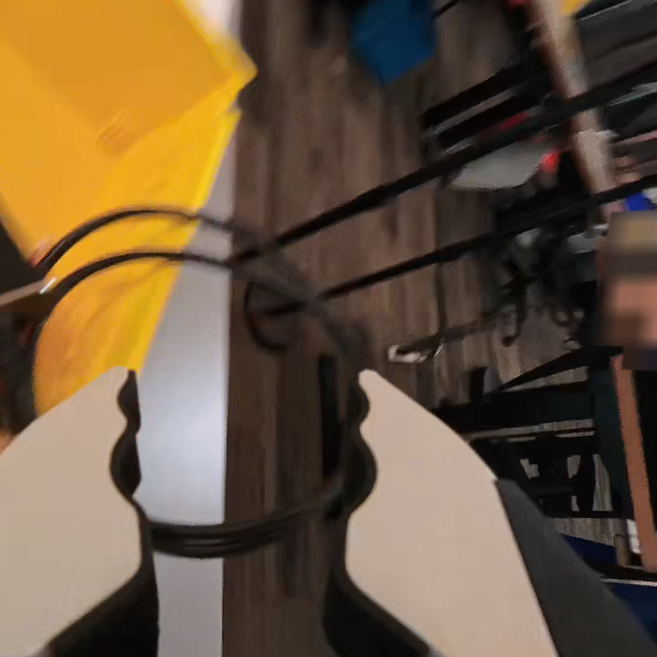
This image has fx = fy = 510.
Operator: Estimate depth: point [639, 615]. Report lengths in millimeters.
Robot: approximately 1278mm
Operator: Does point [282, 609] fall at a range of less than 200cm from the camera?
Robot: yes
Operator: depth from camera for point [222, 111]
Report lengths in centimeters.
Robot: approximately 30.0cm
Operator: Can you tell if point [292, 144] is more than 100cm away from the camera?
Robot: yes
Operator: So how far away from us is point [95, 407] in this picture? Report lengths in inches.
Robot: approximately 4.0in
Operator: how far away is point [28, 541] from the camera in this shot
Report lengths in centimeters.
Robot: approximately 6.7cm
